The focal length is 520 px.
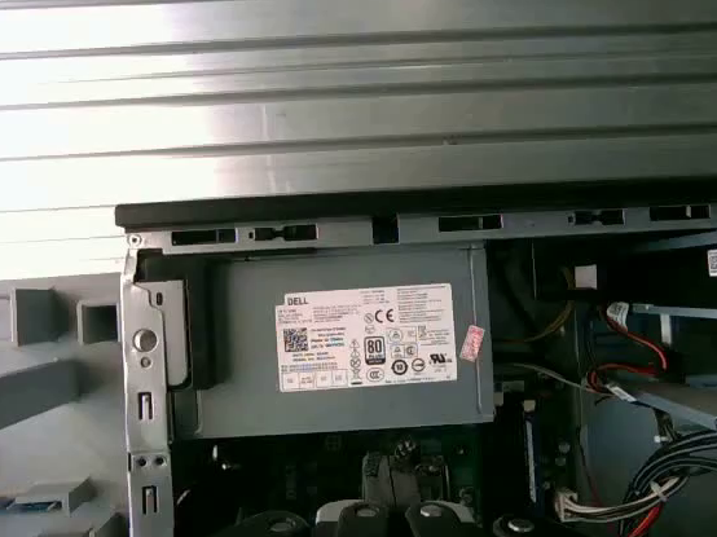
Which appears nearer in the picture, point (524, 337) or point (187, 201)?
point (187, 201)

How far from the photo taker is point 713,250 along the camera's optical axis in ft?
0.78

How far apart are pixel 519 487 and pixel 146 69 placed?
1.329 feet

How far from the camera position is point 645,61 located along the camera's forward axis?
0.39 m

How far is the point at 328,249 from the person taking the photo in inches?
8.67

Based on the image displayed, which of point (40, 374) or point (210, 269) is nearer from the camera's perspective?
point (210, 269)

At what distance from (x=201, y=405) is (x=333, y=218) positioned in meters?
0.10

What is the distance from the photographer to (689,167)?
15.34 inches

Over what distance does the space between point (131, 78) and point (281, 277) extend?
0.847ft

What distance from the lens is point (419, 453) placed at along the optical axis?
0.36m

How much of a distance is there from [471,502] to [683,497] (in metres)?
0.17

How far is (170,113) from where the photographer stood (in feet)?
1.26

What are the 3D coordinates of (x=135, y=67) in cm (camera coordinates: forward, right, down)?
(38.4, -16.8, -15.1)

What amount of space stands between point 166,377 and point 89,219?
0.22m

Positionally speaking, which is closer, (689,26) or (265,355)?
(265,355)

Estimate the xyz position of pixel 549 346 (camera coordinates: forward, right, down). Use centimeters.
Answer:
(37.3, 13.9, 5.7)

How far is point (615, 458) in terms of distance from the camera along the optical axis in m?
0.37

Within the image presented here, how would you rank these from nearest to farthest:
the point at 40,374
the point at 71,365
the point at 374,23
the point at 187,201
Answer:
the point at 187,201 < the point at 40,374 < the point at 71,365 < the point at 374,23

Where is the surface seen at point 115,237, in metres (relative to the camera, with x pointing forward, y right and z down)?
(0.378, -0.180, -0.023)

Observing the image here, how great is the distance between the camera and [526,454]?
34.4 cm

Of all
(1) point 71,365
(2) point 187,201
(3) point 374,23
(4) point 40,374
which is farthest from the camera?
(3) point 374,23

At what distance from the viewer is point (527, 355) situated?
37.0 cm

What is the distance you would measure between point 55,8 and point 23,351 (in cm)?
25.8
